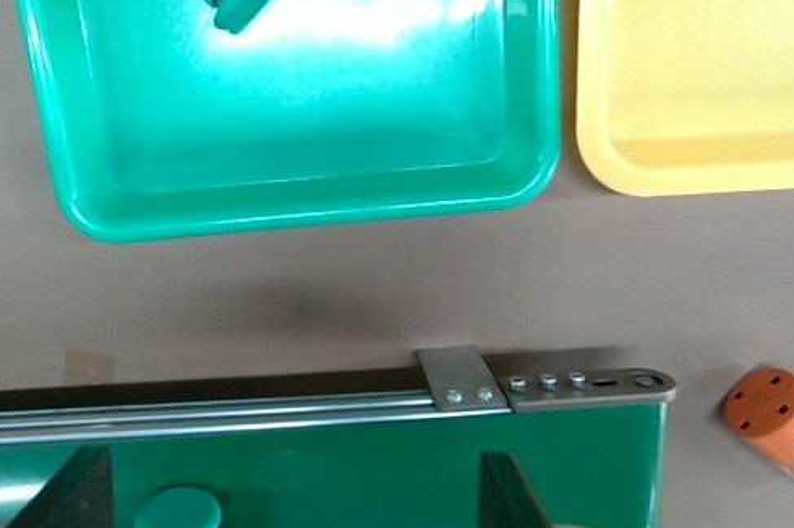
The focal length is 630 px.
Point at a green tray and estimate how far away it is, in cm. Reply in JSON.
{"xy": [391, 89], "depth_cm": 32.3}
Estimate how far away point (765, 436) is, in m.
0.337
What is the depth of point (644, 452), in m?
0.304
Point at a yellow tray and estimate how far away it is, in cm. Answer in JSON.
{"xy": [718, 73], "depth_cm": 32.0}
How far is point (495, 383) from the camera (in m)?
0.315
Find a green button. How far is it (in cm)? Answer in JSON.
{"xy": [179, 520], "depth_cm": 30.2}
